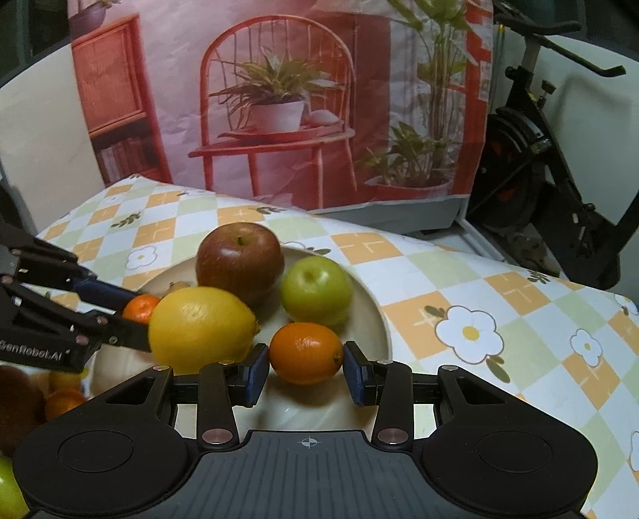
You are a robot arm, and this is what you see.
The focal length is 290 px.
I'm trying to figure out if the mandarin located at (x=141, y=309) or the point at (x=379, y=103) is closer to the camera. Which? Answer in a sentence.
Of the mandarin located at (x=141, y=309) and the point at (x=379, y=103), the camera is closer to the mandarin located at (x=141, y=309).
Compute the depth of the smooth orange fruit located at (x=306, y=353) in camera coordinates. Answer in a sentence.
From the viewpoint of this photo, the smooth orange fruit located at (x=306, y=353) is 13.0 cm away.
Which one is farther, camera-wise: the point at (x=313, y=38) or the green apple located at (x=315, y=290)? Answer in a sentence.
Of the point at (x=313, y=38) and the green apple located at (x=315, y=290), the one sitting further away is the point at (x=313, y=38).
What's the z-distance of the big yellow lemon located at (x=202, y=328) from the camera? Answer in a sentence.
The big yellow lemon located at (x=202, y=328) appears at a camera distance of 15.0 cm.
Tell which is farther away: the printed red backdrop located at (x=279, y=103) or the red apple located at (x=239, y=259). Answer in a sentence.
Comparing how far the printed red backdrop located at (x=279, y=103) and the red apple located at (x=239, y=259) are from the camera, the farther is the printed red backdrop.
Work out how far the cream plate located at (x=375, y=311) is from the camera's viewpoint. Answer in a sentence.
The estimated depth of the cream plate located at (x=375, y=311) from the camera is 18.5 cm.
